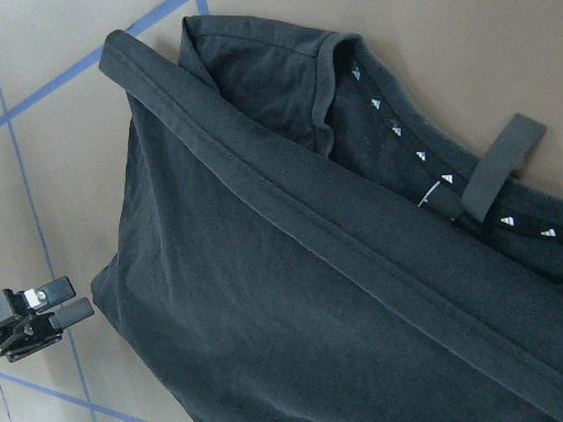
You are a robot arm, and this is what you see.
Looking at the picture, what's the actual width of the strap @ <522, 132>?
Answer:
Just about 1.4 cm.
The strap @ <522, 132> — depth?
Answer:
24.3 cm.
